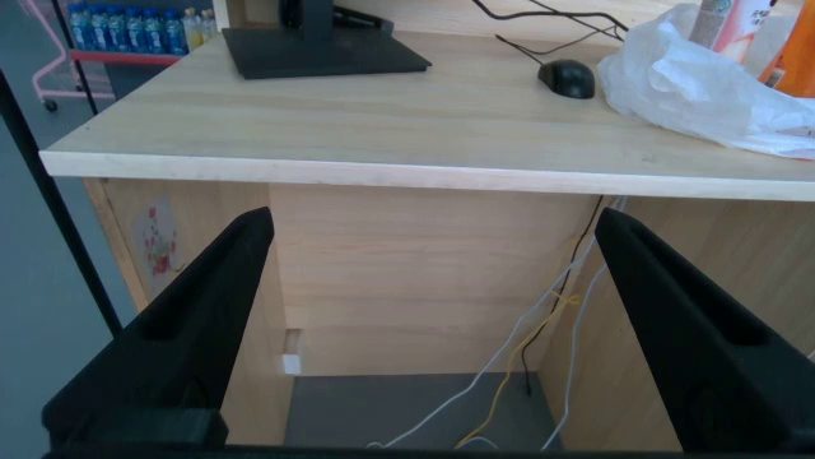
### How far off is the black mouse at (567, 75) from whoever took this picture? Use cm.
48.9 centimeters.

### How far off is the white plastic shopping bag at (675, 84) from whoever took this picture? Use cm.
36.7 centimeters.

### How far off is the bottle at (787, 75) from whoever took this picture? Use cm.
42.7 centimeters.

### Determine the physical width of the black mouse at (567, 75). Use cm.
6.2 centimeters.

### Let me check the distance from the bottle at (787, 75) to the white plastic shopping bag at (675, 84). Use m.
0.172 meters.

